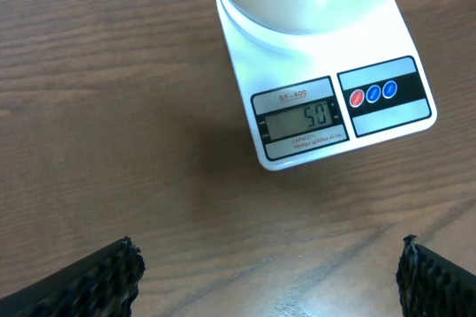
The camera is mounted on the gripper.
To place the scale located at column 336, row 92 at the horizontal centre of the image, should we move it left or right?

left

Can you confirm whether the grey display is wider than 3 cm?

no

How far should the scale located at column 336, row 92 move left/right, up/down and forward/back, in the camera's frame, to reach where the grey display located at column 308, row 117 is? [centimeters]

left by 2.2 / down by 2.1 / back by 0.3

